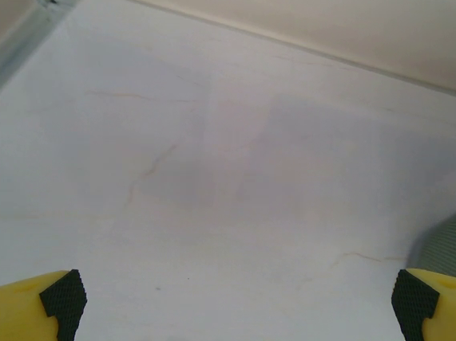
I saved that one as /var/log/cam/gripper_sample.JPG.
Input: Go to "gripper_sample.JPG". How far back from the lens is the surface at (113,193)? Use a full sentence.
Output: The range from the camera to the surface at (113,193) is 304 mm.
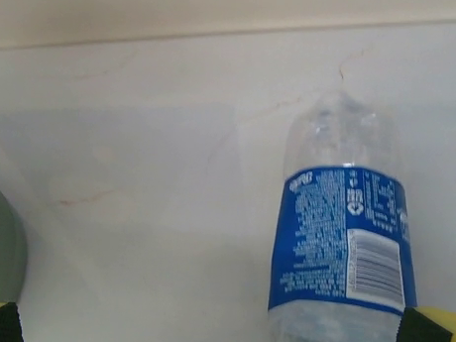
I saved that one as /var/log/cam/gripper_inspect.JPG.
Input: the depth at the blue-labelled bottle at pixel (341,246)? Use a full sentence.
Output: Along the camera's viewing axis, the blue-labelled bottle at pixel (341,246) is 176 mm out.
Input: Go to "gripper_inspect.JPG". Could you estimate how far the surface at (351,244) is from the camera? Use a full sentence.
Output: Measured from the camera, the surface at (351,244) is 174 mm away.
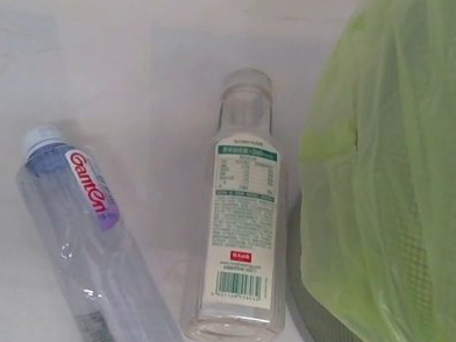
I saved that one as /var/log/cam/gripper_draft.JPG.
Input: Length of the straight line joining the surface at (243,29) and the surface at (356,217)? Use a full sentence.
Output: The actual distance between the surface at (243,29) and the surface at (356,217) is close to 303 mm.
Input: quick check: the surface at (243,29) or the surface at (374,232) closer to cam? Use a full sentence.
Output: Of the surface at (243,29) and the surface at (374,232), the shallower in depth is the surface at (374,232).
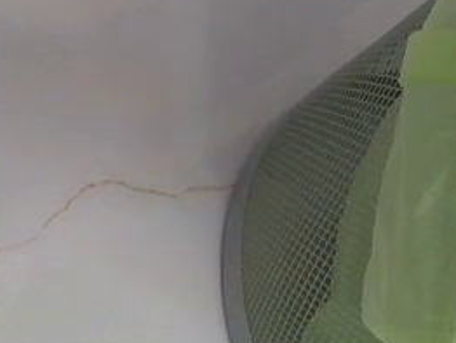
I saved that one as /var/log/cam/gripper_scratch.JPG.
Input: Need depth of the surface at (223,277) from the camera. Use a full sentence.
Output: The distance between the lens and the surface at (223,277) is 292 mm.
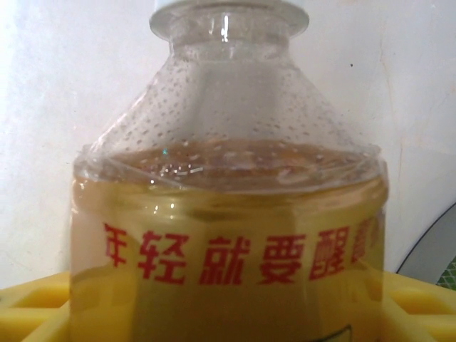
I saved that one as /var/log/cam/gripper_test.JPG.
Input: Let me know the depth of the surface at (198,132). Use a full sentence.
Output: The camera sees the surface at (198,132) at a depth of 90 mm.
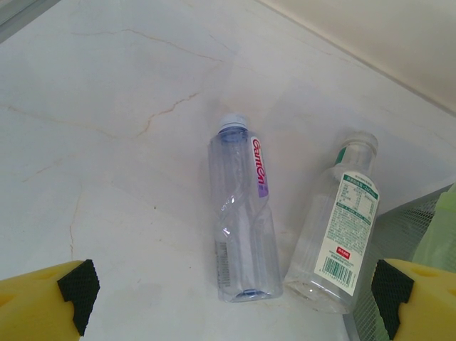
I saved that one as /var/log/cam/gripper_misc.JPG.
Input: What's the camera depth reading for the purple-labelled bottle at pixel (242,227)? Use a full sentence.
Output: From the lens, the purple-labelled bottle at pixel (242,227) is about 243 mm away.
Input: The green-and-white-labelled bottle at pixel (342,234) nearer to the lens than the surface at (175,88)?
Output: yes
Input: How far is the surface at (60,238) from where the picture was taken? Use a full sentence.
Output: The surface at (60,238) is at a depth of 242 mm.
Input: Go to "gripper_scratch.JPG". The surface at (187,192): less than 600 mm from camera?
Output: yes
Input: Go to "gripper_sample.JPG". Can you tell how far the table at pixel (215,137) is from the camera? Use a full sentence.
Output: Seen from the camera, the table at pixel (215,137) lies at a depth of 356 mm.
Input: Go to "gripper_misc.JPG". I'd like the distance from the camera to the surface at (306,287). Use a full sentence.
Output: In camera coordinates, the surface at (306,287) has a depth of 232 mm.
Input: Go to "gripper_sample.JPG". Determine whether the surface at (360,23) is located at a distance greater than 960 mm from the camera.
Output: no
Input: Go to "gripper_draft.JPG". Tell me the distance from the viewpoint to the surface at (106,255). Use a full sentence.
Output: The camera sees the surface at (106,255) at a depth of 267 mm.
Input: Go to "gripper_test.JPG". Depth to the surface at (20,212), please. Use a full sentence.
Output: The depth at the surface at (20,212) is 84 mm.
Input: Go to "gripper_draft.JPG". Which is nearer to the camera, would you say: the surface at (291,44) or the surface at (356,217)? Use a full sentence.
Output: For the surface at (291,44) versus the surface at (356,217), closer to the camera is the surface at (356,217).
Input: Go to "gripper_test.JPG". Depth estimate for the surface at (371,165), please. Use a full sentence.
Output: The surface at (371,165) appears at a camera distance of 119 mm.
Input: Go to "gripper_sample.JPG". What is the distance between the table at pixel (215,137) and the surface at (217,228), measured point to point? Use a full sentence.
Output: distance from the table at pixel (215,137) to the surface at (217,228) is roughly 107 mm
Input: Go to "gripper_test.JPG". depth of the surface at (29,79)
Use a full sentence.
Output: The surface at (29,79) lies at roughly 78 mm from the camera.
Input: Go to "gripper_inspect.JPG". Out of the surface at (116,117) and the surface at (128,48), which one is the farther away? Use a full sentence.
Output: Seen from the camera, of the surface at (116,117) and the surface at (128,48) the further one is the surface at (128,48).
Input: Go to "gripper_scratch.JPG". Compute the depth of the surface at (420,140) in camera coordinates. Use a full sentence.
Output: The camera is separated from the surface at (420,140) by 181 mm.
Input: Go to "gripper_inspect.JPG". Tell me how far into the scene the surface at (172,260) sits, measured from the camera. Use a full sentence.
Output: The surface at (172,260) sits 240 mm from the camera.
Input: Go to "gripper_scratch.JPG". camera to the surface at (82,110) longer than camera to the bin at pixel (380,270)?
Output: yes
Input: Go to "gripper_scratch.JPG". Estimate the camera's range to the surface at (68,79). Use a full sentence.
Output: The surface at (68,79) sits 284 mm from the camera.
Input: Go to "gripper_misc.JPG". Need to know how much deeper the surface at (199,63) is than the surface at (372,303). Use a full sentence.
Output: The difference in camera distance, the surface at (199,63) minus the surface at (372,303), is 81 mm.
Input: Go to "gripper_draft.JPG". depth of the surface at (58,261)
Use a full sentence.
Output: The surface at (58,261) lies at roughly 278 mm from the camera.
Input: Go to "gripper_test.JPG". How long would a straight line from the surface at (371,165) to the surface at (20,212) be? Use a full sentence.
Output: The surface at (371,165) and the surface at (20,212) sit about 130 mm from each other.
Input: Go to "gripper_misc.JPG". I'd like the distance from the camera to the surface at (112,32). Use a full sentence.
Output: The estimated depth of the surface at (112,32) from the camera is 346 mm.
